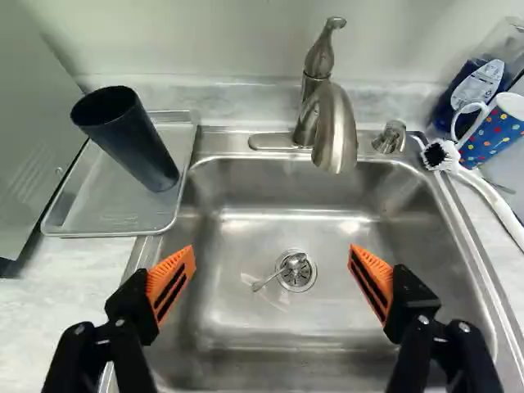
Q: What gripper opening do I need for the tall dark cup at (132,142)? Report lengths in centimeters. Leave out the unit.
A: 8.0
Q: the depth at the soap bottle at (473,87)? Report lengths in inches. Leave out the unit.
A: 14.5
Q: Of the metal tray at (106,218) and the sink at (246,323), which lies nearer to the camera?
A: metal tray
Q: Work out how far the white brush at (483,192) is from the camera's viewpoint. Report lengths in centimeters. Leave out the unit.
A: 37.6
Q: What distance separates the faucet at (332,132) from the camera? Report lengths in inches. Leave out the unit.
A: 8.0
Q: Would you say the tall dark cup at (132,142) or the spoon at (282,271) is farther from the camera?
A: spoon
